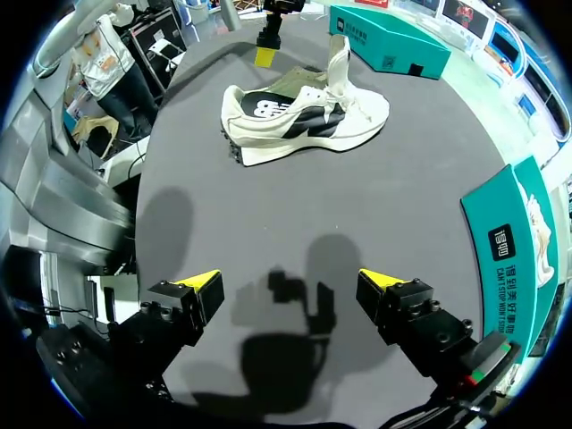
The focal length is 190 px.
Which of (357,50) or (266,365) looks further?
(357,50)

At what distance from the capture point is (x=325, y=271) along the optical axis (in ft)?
0.776

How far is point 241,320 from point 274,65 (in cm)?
57.5

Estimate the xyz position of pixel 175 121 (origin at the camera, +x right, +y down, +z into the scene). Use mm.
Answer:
(-273, -200, 362)

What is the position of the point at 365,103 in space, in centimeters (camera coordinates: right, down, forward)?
(12.6, -16.9, 26.3)

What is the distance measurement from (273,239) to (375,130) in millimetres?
245

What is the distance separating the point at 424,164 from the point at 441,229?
4.92 inches

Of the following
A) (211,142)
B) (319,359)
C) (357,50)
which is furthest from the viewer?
(357,50)

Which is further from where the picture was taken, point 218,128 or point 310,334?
point 218,128

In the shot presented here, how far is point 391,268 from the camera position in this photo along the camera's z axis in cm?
22.9

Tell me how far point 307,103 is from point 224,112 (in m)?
0.110

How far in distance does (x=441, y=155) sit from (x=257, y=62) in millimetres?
375

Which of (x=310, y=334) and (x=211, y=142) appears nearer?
(x=310, y=334)

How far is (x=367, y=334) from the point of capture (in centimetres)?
19.9

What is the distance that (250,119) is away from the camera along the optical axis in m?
0.225

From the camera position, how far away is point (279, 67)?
41.0cm

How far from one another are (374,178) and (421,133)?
0.183 m

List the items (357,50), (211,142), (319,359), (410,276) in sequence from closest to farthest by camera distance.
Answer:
(319,359)
(410,276)
(211,142)
(357,50)

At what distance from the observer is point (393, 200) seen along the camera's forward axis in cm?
26.4

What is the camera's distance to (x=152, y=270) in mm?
245

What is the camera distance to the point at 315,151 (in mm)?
302

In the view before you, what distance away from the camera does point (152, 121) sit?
1033 mm

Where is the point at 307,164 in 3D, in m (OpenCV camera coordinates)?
(0.027, -0.066, 0.295)
